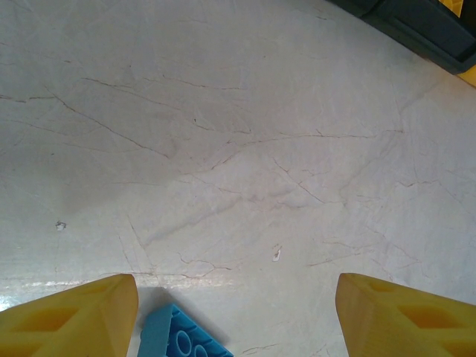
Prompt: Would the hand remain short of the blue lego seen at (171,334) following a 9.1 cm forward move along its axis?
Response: no

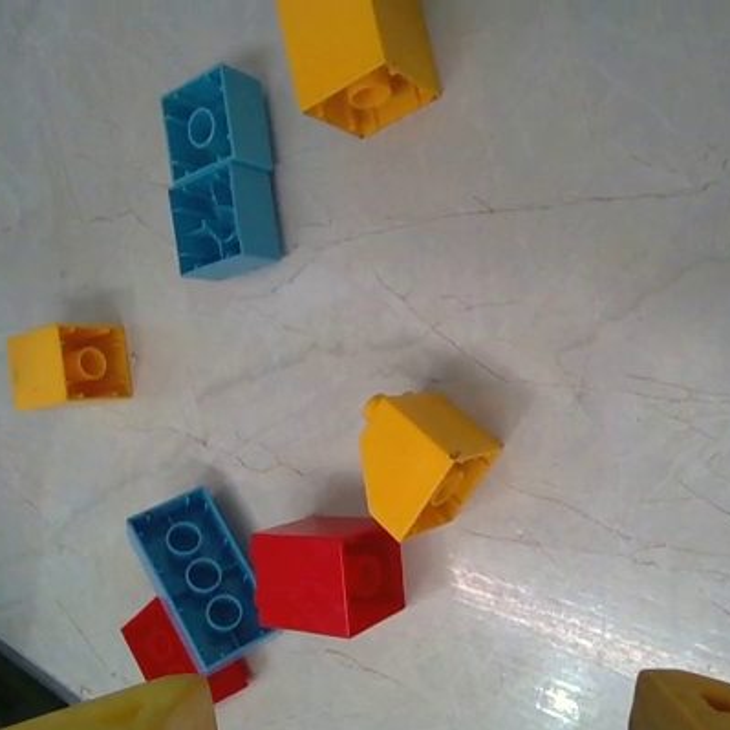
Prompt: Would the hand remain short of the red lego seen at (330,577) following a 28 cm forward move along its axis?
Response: no

